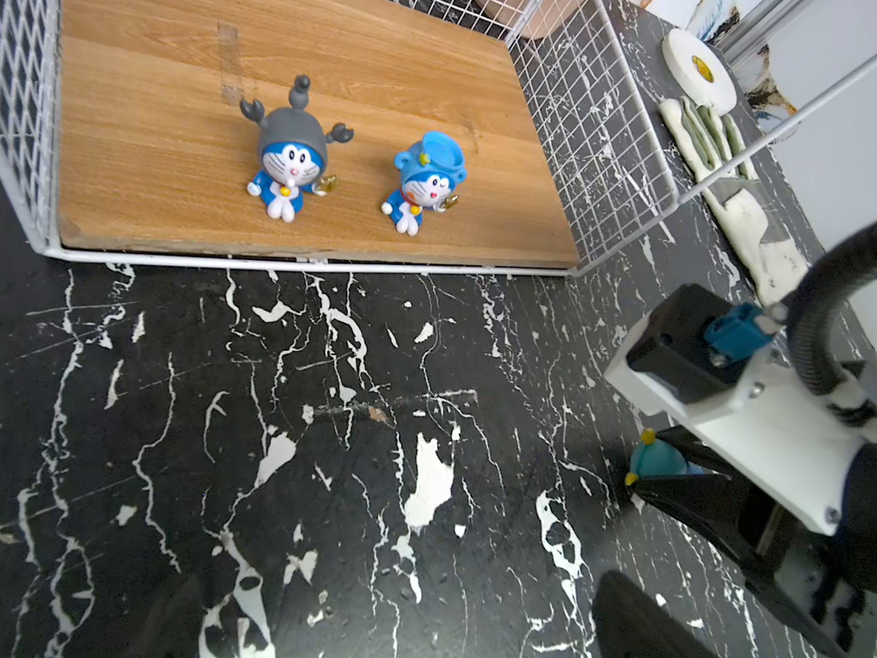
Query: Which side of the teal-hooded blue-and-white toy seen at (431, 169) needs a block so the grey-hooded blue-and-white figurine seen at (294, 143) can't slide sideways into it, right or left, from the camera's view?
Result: left
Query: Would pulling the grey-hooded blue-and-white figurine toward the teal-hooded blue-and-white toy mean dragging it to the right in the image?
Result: yes
